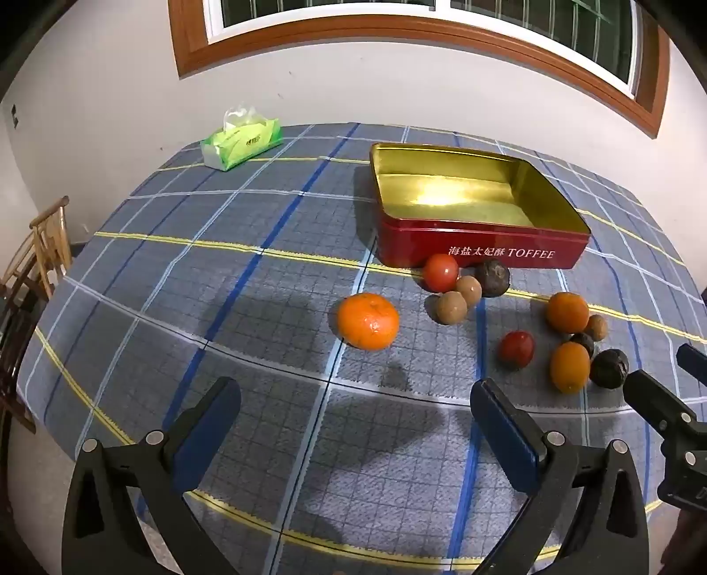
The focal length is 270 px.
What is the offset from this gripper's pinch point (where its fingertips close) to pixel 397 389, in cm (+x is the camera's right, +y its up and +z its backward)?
(2.8, -2.6, -4.3)

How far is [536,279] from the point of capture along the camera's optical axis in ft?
0.751

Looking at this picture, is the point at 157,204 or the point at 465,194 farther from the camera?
the point at 157,204

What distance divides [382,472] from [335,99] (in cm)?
76.9

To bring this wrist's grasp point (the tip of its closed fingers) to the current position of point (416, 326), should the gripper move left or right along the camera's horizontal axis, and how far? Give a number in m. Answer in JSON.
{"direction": "right", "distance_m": 0.047}

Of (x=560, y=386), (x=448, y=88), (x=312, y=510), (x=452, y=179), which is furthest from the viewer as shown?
(x=448, y=88)

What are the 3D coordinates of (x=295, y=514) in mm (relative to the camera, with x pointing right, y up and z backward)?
(-36, -129, -123)

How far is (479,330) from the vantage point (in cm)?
19.8

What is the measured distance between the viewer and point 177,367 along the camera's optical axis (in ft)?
0.595

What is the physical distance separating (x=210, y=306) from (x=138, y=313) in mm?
97

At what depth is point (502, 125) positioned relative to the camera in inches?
21.34

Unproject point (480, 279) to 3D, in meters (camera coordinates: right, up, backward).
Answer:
(0.103, 0.016, -0.207)

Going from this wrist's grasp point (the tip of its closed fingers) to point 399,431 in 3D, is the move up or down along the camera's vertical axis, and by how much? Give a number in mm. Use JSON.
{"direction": "down", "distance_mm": 48}

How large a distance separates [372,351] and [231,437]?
11.7 cm

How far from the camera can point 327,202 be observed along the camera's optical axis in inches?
12.12

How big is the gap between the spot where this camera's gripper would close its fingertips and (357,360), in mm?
57

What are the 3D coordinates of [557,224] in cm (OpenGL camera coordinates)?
(25.7, 9.6, -26.7)

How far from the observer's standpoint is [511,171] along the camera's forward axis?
12.55 inches

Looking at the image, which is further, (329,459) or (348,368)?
(348,368)

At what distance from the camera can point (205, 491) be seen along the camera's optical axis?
0.126 m

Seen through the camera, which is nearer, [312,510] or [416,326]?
[312,510]

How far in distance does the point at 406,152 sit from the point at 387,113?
15.93 inches

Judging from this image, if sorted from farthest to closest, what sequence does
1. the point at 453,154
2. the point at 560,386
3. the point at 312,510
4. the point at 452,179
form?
the point at 452,179
the point at 453,154
the point at 560,386
the point at 312,510

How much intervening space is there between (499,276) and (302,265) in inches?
6.80

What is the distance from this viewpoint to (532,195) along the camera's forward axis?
0.313 m

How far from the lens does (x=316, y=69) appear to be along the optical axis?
1.676ft

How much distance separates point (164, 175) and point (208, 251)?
1.200 ft
